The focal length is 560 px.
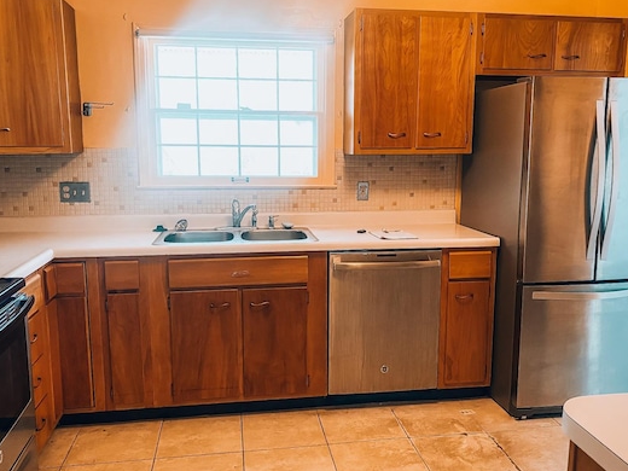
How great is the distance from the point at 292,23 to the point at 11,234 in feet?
6.44

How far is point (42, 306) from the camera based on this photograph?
2513 millimetres

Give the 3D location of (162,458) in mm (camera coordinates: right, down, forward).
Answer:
(-683, 1004, 2523)

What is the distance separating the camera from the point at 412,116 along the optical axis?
3.11 metres

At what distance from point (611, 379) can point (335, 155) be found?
1.97 m

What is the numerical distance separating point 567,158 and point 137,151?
2.30 meters

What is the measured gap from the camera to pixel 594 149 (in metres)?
2.70

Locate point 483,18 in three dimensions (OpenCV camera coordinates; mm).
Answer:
(933, -1192, 3106)

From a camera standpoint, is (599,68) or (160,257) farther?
(599,68)

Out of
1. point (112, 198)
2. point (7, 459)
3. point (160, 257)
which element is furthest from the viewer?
point (112, 198)

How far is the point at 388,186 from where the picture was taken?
11.4 ft

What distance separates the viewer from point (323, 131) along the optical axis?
343 centimetres

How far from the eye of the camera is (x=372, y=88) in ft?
10.1

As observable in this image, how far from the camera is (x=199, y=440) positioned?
2680 millimetres

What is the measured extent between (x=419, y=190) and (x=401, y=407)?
132cm

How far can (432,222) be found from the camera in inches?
140

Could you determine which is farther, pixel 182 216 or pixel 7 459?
pixel 182 216

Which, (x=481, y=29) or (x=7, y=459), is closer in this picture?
(x=7, y=459)

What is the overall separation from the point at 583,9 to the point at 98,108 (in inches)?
117

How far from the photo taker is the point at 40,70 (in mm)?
2789

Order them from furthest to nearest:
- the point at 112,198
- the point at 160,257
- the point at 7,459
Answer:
the point at 112,198 > the point at 160,257 > the point at 7,459

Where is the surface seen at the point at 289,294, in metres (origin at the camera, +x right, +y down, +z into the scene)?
(-0.13, 0.30, 2.86)

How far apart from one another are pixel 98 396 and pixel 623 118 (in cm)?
290
